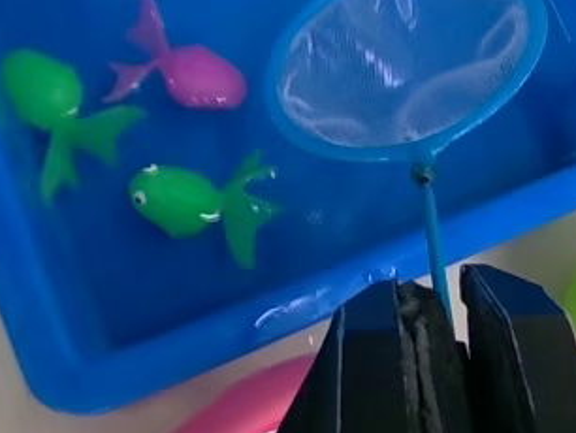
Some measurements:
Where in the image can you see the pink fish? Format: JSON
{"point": [187, 74]}
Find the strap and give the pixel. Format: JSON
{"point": null}
